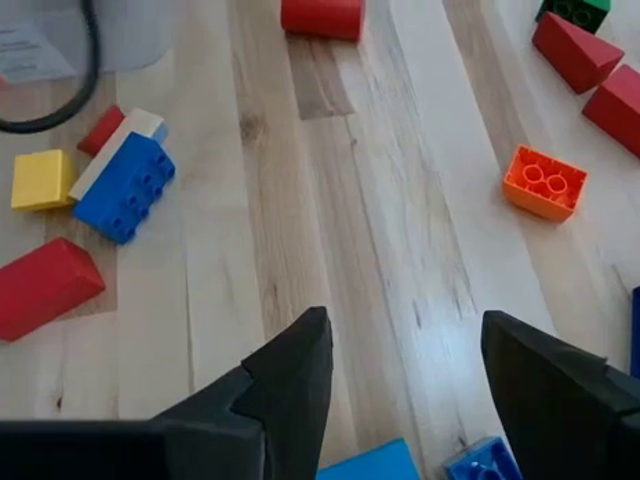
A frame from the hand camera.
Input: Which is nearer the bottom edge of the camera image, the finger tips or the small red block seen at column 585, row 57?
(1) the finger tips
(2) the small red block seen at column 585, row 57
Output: (1) the finger tips
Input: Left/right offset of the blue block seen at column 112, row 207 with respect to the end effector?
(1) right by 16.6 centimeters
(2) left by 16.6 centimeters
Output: (2) left by 16.6 centimeters
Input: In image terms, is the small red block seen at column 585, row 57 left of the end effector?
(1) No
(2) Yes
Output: (1) No
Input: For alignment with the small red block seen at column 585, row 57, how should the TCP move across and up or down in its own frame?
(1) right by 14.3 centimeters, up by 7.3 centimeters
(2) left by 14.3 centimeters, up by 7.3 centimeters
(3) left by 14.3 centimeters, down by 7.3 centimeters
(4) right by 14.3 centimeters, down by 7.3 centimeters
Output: (1) right by 14.3 centimeters, up by 7.3 centimeters
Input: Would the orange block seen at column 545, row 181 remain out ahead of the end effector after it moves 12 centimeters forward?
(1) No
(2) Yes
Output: (2) Yes
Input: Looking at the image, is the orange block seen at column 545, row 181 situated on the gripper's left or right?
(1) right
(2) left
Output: (1) right
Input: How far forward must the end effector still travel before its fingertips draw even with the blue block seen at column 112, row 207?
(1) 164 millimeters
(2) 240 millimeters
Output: (1) 164 millimeters
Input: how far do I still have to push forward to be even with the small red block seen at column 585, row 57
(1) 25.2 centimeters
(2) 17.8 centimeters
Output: (1) 25.2 centimeters
